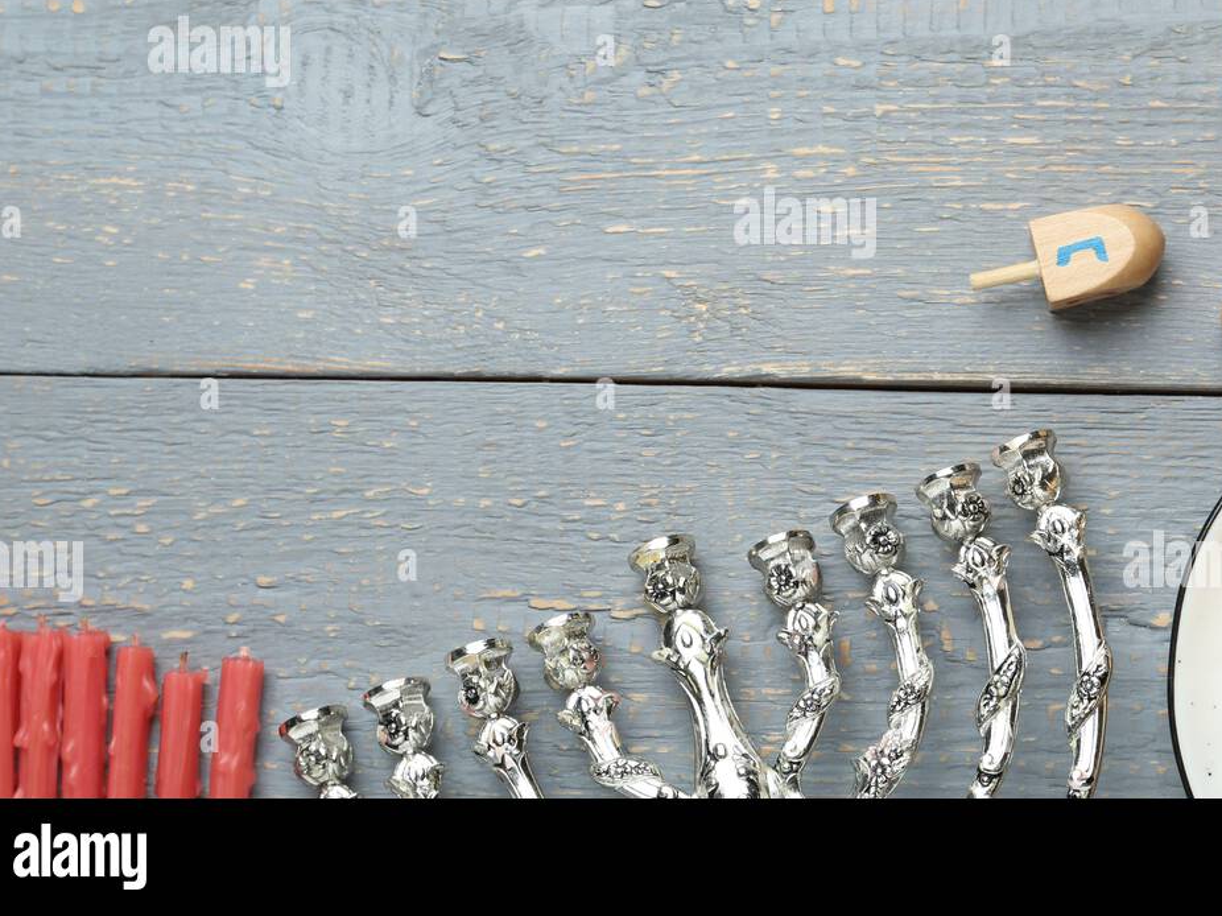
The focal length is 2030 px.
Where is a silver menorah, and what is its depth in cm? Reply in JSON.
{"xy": [803, 636], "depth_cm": 46.2}
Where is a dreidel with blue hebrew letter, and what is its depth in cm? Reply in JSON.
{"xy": [1085, 255], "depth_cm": 47.2}
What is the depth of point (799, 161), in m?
0.493
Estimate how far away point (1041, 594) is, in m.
0.481
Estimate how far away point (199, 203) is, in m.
0.503
